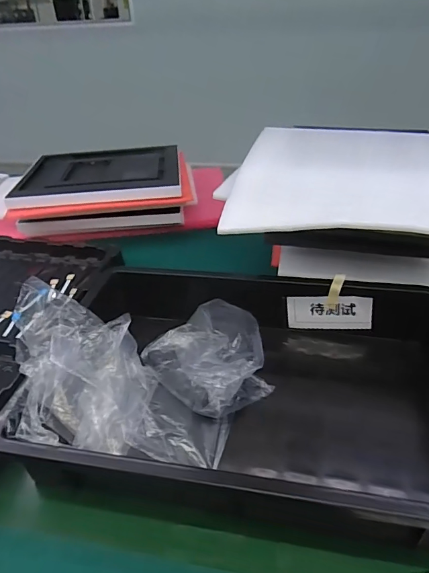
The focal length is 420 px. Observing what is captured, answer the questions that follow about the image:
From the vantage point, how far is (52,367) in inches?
16.28

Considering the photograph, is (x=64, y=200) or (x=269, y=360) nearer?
(x=269, y=360)

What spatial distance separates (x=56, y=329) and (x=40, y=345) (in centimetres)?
2.3

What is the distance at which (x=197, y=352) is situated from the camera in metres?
0.488

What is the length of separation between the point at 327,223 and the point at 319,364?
202 mm

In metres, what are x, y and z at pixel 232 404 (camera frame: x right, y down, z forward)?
(0.019, 0.121, 0.429)

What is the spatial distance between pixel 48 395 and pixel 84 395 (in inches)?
1.38

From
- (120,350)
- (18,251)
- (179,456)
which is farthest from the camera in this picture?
(18,251)

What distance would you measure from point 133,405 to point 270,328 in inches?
8.86

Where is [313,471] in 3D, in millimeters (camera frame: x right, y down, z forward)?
(96, 179, 405)

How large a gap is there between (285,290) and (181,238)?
0.275m

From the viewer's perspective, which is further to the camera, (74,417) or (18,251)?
(18,251)

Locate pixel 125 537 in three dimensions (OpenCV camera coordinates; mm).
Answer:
(-76, 214, 356)

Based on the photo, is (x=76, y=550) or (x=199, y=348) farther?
(x=199, y=348)

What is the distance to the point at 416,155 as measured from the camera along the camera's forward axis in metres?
0.564

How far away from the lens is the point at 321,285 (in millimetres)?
531

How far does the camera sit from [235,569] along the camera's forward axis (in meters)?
0.336

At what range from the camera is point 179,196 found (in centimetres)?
72.7

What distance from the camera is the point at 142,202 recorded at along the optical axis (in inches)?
28.67

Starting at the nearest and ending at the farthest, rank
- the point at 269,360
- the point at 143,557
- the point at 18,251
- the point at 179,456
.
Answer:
the point at 143,557
the point at 179,456
the point at 269,360
the point at 18,251

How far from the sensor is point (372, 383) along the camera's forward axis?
1.680 feet

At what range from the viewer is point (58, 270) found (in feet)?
2.146

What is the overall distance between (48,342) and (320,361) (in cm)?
33.6
